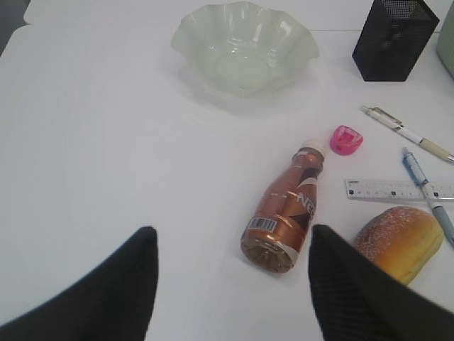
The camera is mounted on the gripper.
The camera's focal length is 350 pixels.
<question>If something were placed exactly halfway between the bottle at [273, 237] and the ruler at [360, 190], would it appear to the left of the bottle at [273, 237]?</question>
<answer>no</answer>
<question>If this photo were rotated 90 degrees counterclockwise, would the bottle at [273, 237] be below or above the pink pencil sharpener at [345, 141]?</question>
<answer>below</answer>
<question>Which side should I shove the pink pencil sharpener at [345, 141] from, right or left, so it slides out of the frame across the more distant side edge?</question>
<answer>right</answer>
